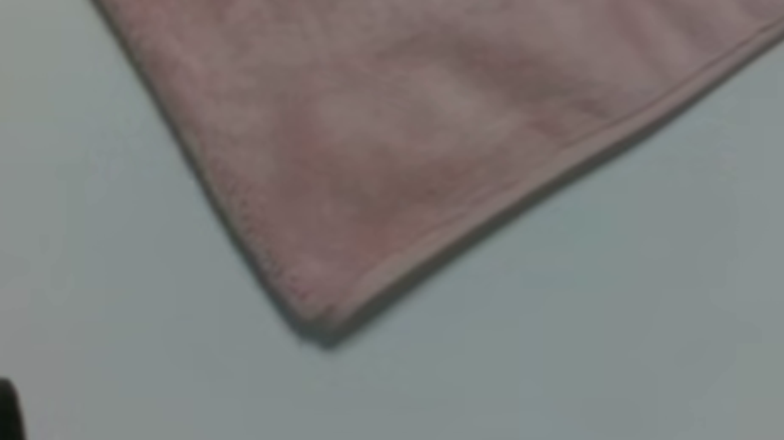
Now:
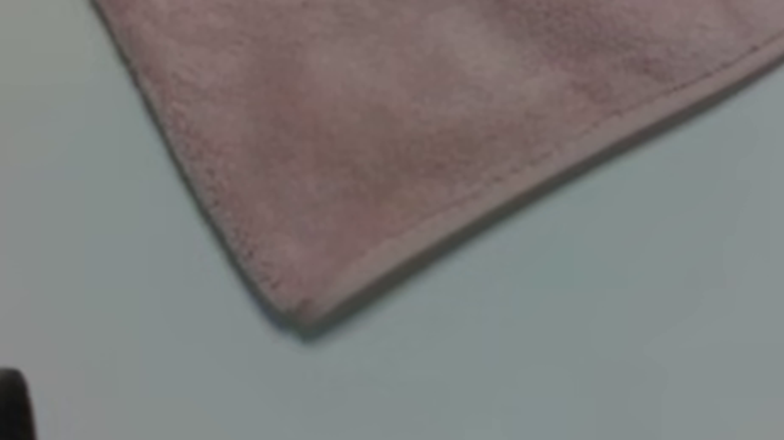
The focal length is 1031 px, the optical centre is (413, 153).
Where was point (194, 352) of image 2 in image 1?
[234, 362]
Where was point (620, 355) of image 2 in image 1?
[588, 351]
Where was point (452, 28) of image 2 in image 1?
[432, 80]
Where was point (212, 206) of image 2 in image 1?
[246, 234]
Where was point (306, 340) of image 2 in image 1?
[326, 346]
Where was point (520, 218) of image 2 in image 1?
[497, 237]
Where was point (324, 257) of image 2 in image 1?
[342, 271]
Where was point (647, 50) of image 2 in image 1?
[588, 92]
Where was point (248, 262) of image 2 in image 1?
[278, 279]
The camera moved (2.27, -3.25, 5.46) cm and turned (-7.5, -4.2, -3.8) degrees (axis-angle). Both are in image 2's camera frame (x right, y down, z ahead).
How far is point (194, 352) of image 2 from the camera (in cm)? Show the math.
In image 1: (234, 362)
Lens distortion: small
Without the rotation = (234, 362) rotated by (7.5, 4.2, 3.8) degrees = (305, 214)
Parallax in y = 214 - 352 = -138 px
Pixels from centre = 214 - 153 = 61 px
Depth = (focal length · move down - pixels from centre · move ahead) / parallax = (1031 · (-3.25) - 61 · 5.46) / (-138) = (-3350.75 - 333.06) / (-138) = -3683.81 / (-138) = 26.7 cm
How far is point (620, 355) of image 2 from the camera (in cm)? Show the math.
In image 1: (588, 351)
Lens distortion: small
Without the rotation = (588, 351) rotated by (7.5, 4.2, 3.8) degrees = (654, 229)
Parallax in y = 229 - 355 = -126 px
Pixels from centre = 229 - 153 = 76 px
Depth = (focal length · move down - pixels from centre · move ahead) / parallax = (1031 · (-3.25) - 76 · 5.46) / (-126) = (-3350.75 - 414.96) / (-126) = -3765.71 / (-126) = 29.9 cm
